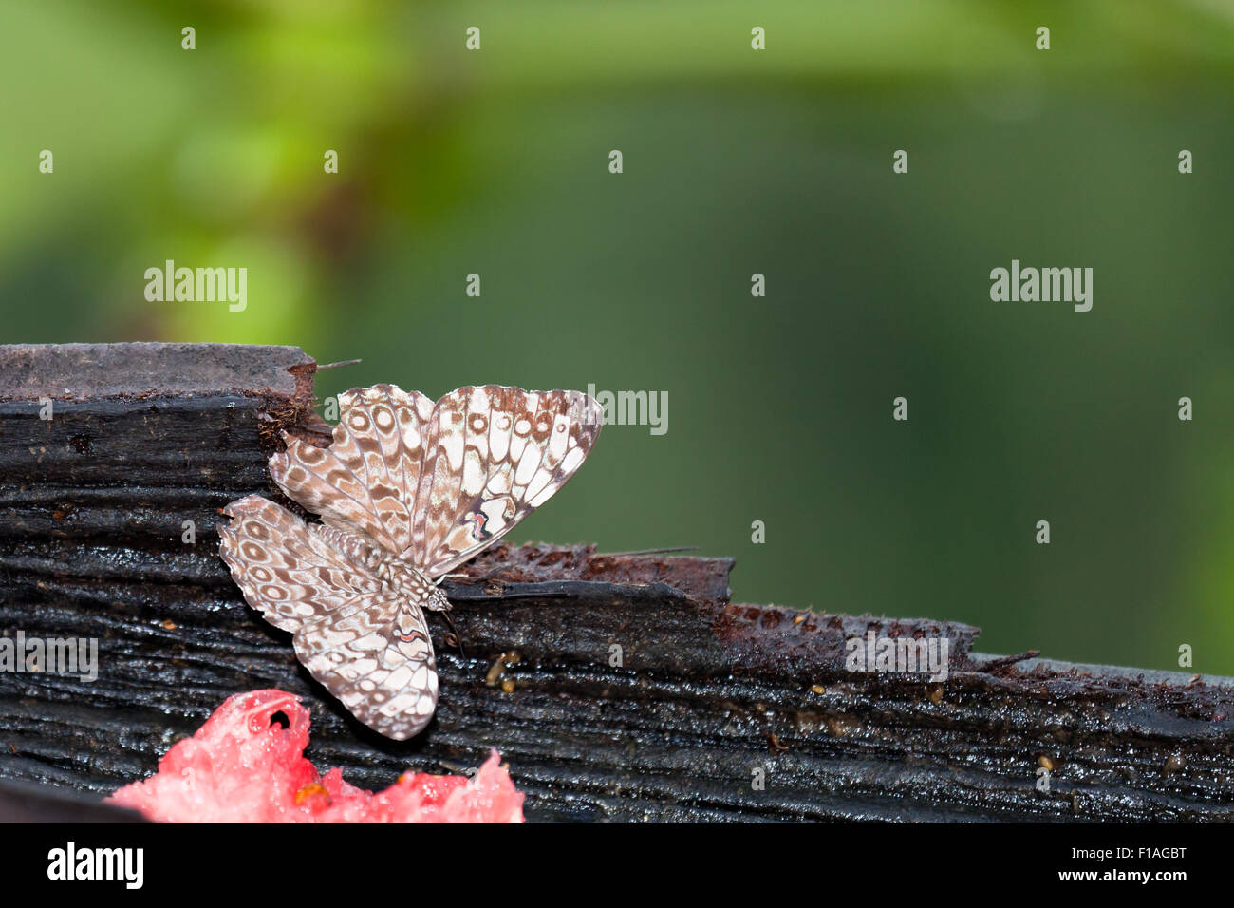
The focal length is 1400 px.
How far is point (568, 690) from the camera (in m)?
0.235
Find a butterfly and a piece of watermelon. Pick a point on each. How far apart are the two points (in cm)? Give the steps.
Butterfly: at (398, 529), depth ≈ 24.7 cm
Piece of watermelon: at (292, 787), depth ≈ 22.8 cm
Offset across the image ≈ 4.3 cm
Depth offset = 24.7 - 22.8 = 1.9 cm
Total distance = √(offset across the image² + depth offset²) = √(4.3² + 1.9²) = 4.7 cm
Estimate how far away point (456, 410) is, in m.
0.252
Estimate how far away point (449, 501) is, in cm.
25.0
